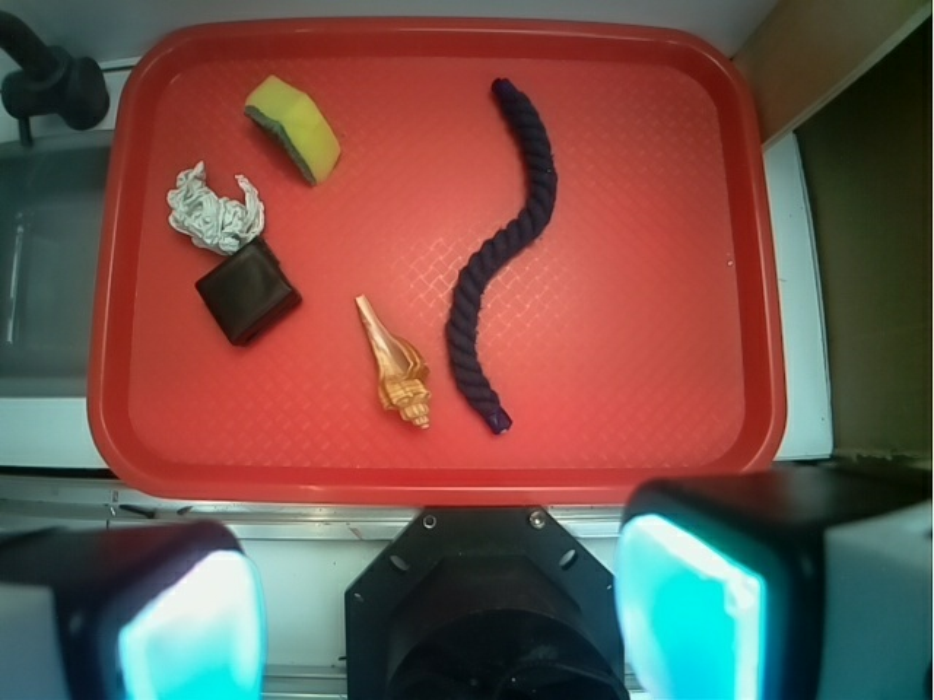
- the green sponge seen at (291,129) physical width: 2.9 centimetres
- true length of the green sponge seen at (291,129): 6.4 centimetres
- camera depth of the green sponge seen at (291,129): 26.2 centimetres
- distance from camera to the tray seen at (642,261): 29.3 centimetres
